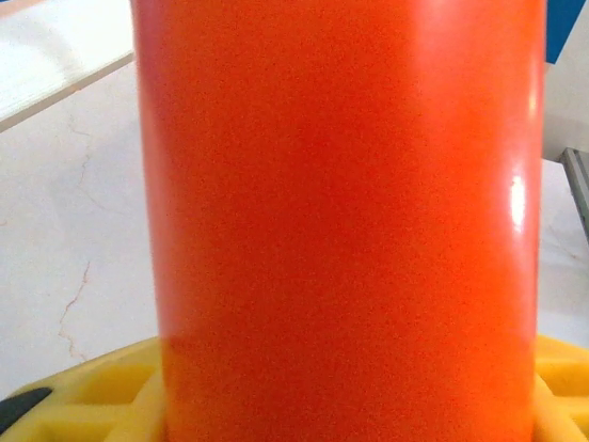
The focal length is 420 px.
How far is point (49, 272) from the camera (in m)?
0.356
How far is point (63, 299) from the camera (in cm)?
33.8
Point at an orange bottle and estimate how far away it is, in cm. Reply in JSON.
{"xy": [345, 257], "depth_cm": 4.9}
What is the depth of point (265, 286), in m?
0.050
